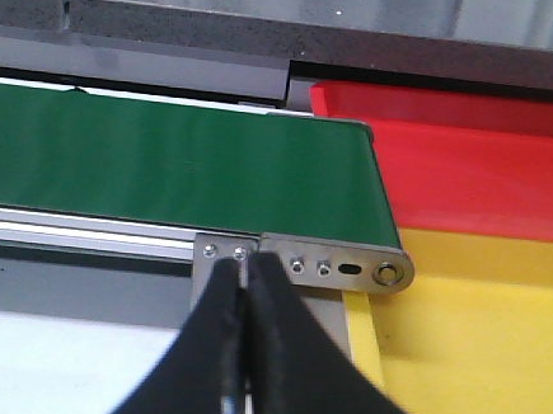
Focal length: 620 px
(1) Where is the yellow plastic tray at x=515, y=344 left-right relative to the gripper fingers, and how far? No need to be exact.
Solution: My estimate is 15 cm to the right.
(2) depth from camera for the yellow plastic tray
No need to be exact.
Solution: It's 36 cm away.
